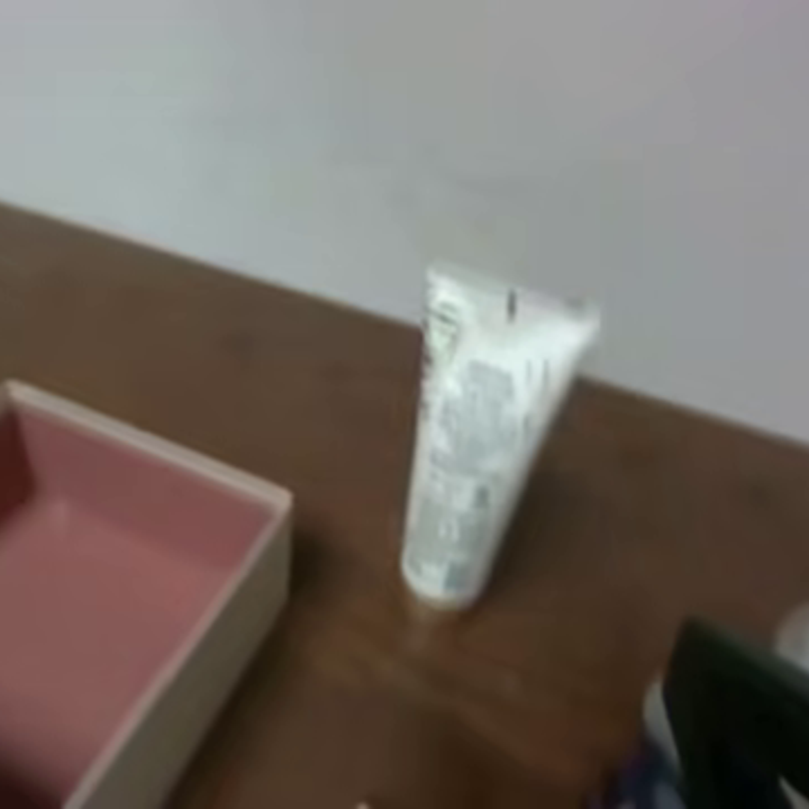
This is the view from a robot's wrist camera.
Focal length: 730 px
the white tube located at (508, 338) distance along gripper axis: 22.5 centimeters
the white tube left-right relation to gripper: right
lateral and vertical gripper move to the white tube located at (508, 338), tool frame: right 8.6 centimeters, down 3.4 centimeters
